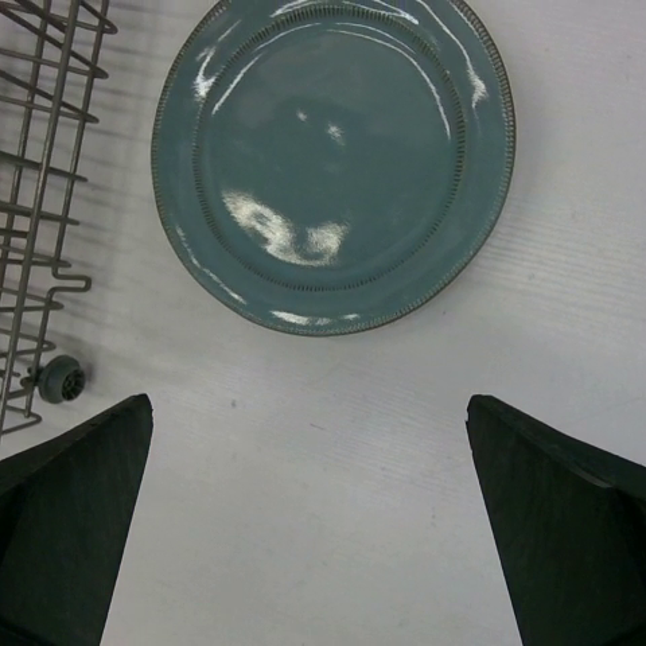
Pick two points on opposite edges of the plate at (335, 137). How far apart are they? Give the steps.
Physical size ~ 21.2 cm
Edge pixels: (152, 167), (512, 167)
Apparent size = 512 - 152 = 360 px
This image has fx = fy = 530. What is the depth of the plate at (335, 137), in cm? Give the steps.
Depth = focal length * physical size / apparent size = 530 * 21.2 / 360 = 31.2 cm
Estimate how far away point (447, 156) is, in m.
0.289
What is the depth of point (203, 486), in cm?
38.8
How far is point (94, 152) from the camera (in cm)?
38.7
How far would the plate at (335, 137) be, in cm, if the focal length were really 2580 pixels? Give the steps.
Depth = focal length * physical size / apparent size = 2580 * 21.2 / 360 = 151.9 cm
